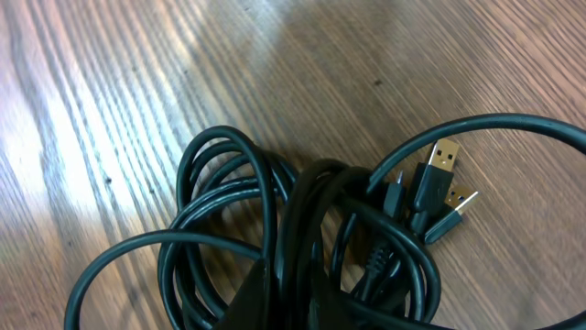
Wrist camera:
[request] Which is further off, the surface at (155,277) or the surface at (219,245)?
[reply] the surface at (155,277)
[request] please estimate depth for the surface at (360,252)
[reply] 14.5 cm
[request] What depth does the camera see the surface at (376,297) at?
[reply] 12.8 cm
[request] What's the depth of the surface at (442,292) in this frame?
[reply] 14.0 cm
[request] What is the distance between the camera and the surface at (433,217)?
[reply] 12.8 cm
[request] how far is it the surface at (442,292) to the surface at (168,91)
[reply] 17.9 cm
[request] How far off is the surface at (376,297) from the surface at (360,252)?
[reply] 2.2 cm
